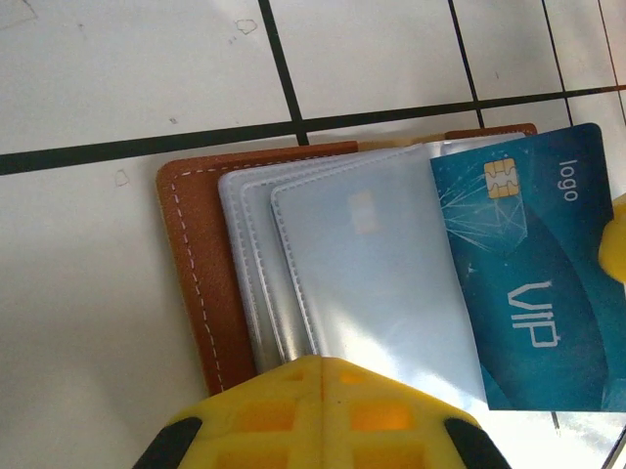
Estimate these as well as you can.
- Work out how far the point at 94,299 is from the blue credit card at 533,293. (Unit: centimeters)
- I get 11.7 cm.
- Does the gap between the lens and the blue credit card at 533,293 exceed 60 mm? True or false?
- true
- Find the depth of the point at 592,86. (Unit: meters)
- Roughly 0.255 m.
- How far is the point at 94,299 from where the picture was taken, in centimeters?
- The depth is 8.0 cm.
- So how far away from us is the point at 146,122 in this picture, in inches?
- Looks like 3.5 in.
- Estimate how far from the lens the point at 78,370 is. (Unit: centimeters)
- Approximately 7.7 cm.
